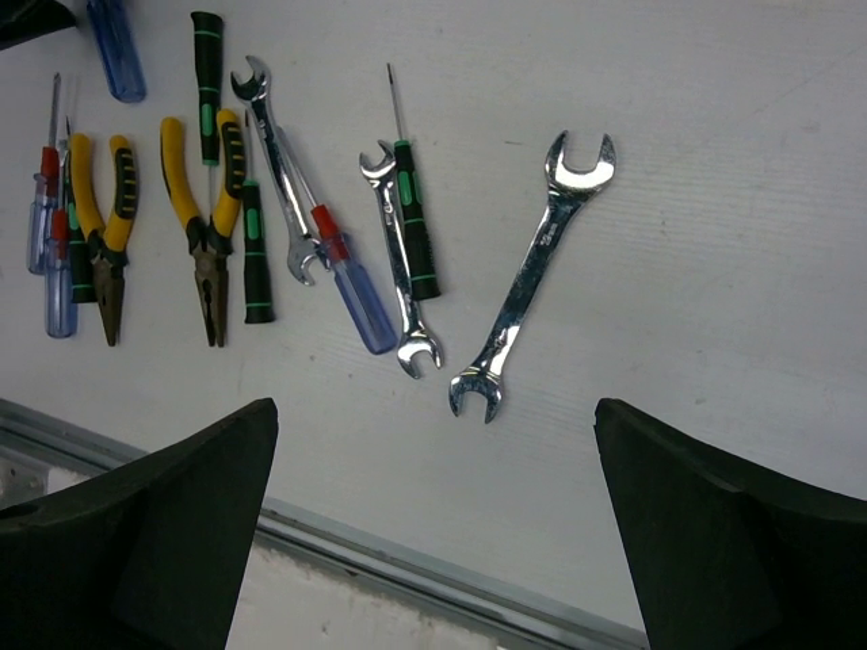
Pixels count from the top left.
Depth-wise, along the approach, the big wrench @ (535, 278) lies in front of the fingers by 5.8 inches.
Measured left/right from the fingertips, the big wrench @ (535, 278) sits 2.3 inches to the right.
